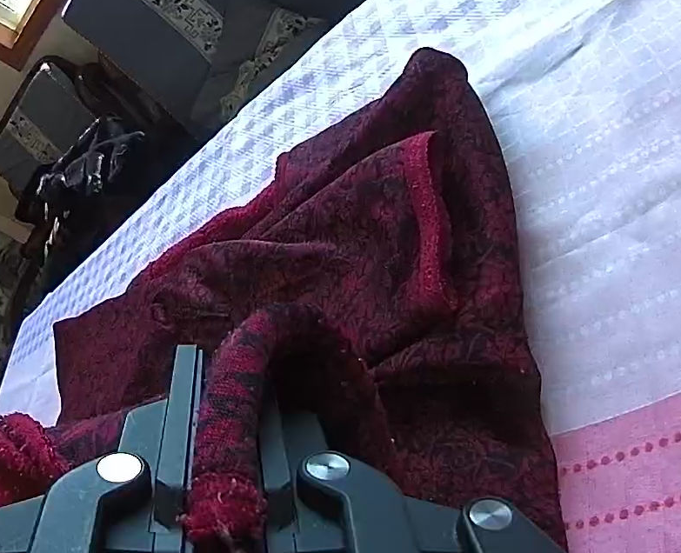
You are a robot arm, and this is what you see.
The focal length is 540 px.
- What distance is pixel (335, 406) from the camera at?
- 119 mm
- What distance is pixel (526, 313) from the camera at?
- 214 mm
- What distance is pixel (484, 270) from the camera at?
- 205 mm
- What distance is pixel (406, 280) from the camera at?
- 218 mm
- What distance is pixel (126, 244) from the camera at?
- 576 mm
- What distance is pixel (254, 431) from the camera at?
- 87 mm
